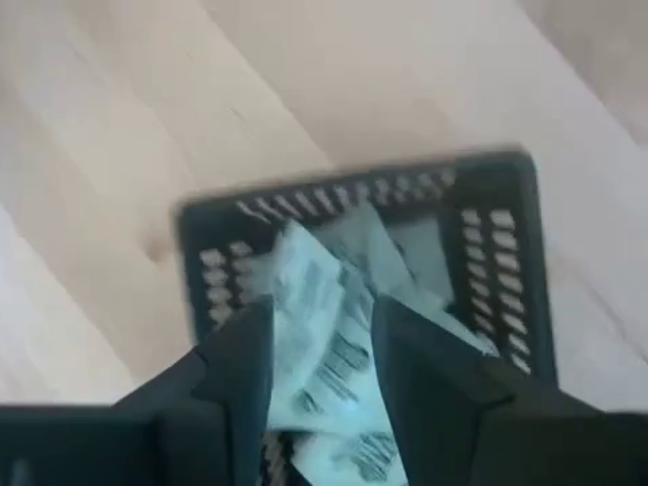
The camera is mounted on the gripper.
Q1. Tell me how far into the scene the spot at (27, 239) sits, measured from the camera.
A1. 0.207m.

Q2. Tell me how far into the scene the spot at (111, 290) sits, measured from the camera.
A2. 0.206m.

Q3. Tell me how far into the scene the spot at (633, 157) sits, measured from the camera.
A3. 0.182m.

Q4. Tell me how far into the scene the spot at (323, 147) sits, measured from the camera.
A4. 0.191m.

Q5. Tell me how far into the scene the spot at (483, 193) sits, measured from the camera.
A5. 0.155m.

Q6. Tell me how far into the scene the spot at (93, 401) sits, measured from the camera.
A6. 0.213m.

